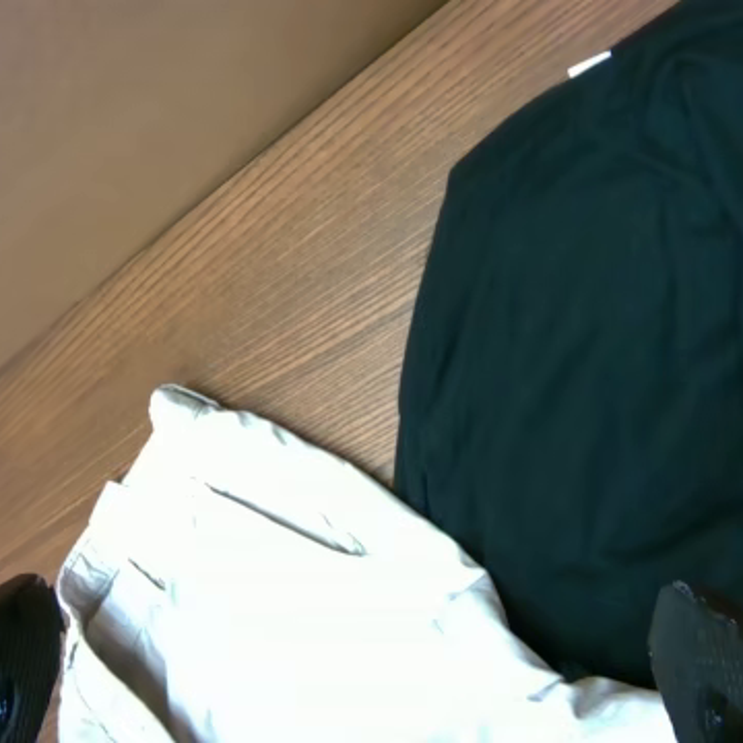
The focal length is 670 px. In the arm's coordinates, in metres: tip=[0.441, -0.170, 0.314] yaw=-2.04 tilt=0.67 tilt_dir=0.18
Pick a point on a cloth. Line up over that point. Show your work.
Cloth: pixel (285, 618)
Where the gripper would land: (592, 480)
Offset right in the image ≈ -0.210 m
Offset up in the image ≈ -0.107 m
Image right, in the arm's axes = (cos(yaw), sin(yaw)) = (cos(-2.04), sin(-2.04)) = (-0.452, -0.892)
Image up, in the arm's axes = (-sin(yaw), cos(yaw)) = (0.892, -0.452)
Move = offset right × image right + offset up × image up = -0.210 × (-0.452, -0.892) + (-0.107) × (0.892, -0.452) = (-0.001, 0.236) m
Goal = tip + move = (0.441, -0.170) + (-0.001, 0.236) = (0.440, 0.066) m
Distance to move = √((-0.001)² + 0.236²) = 0.236 m
Lined up before the move (within 0.02 m)? 0.236 ≥ 0.02, so no
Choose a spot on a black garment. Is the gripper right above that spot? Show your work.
Black garment: pixel (713, 399)
Where the gripper would land: (592, 480)
Offset right in the image ≈ 0.059 m
Offset up in the image ≈ 0.042 m
Image right, in the arm's axes = (cos(yaw), sin(yaw)) = (cos(-2.04), sin(-2.04)) = (-0.452, -0.892)
Image up, in the arm's axes = (-sin(yaw), cos(yaw)) = (0.892, -0.452)
Move = offset right × image right + offset up × image up = 0.059 × (-0.452, -0.892) + 0.042 × (0.892, -0.452) = (0.011, -0.072) m
Goal = tip + move = (0.441, -0.170) + (0.011, -0.072) = (0.452, -0.242) m
Distance to move = √(0.011² + (-0.072)²) = 0.073 m
Lined up (within 0.02 m)? 0.073 ≥ 0.02, so no
